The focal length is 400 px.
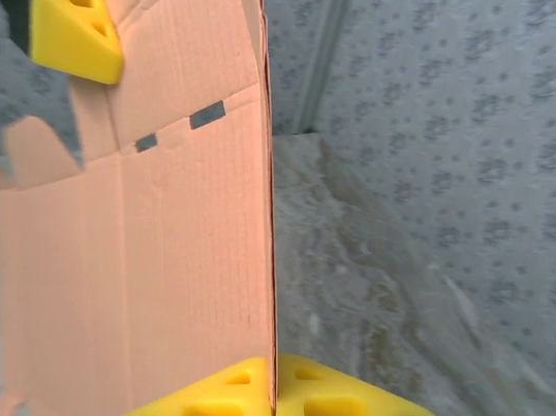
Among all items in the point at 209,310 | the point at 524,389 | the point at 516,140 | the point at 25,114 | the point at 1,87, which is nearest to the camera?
the point at 209,310

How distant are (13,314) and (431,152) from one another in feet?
1.980

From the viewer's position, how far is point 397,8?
0.689m

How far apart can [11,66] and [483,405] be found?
813 mm

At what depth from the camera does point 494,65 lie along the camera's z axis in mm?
553

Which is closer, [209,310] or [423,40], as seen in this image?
[209,310]

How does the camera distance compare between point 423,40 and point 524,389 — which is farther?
point 423,40

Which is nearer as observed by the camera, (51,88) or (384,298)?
(384,298)

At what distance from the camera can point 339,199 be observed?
729 mm

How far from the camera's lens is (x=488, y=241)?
1.930 feet

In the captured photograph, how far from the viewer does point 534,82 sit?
510mm

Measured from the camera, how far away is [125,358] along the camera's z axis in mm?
164

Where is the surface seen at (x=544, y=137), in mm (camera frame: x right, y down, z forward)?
(330, -87, 507)

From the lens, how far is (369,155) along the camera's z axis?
2.599 feet

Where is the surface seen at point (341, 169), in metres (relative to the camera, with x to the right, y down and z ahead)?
(0.126, -0.075, 0.809)

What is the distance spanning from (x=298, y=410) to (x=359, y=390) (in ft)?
0.042

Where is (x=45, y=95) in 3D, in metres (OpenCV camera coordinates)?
(-0.390, -0.189, 0.672)

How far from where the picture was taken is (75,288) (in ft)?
0.665

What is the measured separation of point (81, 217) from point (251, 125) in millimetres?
130

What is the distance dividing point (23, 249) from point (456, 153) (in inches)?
22.77

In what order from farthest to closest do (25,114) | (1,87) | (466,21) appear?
(25,114) → (1,87) → (466,21)

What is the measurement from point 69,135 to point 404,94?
1.967 feet

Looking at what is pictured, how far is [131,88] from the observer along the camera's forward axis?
16.1 centimetres
